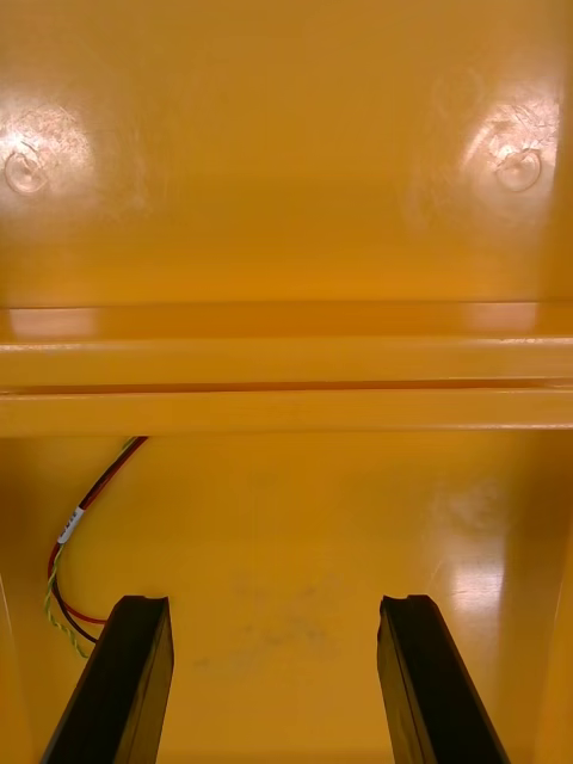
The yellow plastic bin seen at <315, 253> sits 21 centimeters from the camera.
